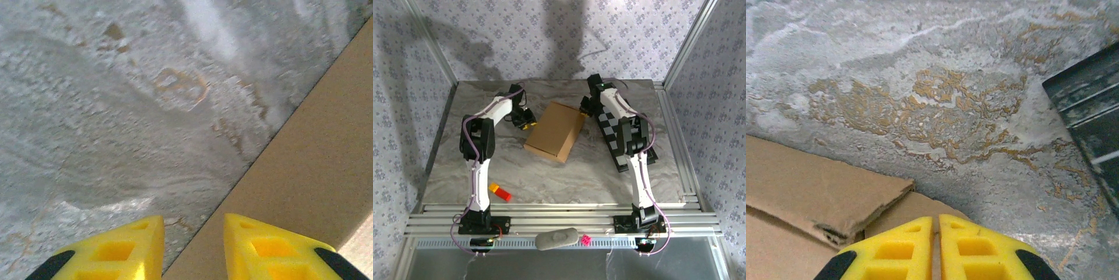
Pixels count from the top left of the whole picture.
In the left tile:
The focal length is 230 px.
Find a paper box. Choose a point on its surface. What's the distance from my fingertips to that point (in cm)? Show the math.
Where the fingertips would meet: pixel (192, 226), depth ≈ 9.3 cm
Paper box: pixel (317, 175), depth ≈ 9.5 cm
Forward = object depth − fingertip depth = 9.5 − 9.3 = 0.2 cm
Right of the fingertips ≈ 5.3 cm
Down from the fingertips ≈ -2.0 cm
Distance = √(forward² + right² + down²) = √(0.2² + 5.3² + (-2.0)²) = 5.7 cm
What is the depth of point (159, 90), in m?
0.085
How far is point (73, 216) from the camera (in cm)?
9.2
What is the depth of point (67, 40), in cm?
6.8
